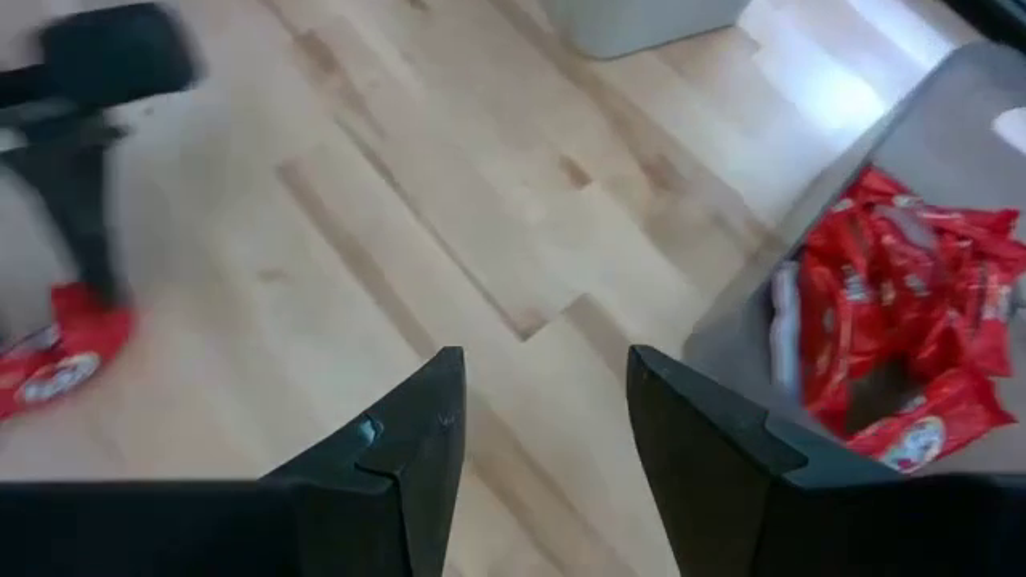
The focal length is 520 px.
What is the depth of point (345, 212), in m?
0.27
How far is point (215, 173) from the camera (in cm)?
27.3
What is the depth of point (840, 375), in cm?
23.9
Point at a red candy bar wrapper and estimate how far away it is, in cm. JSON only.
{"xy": [953, 414], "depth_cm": 23.1}
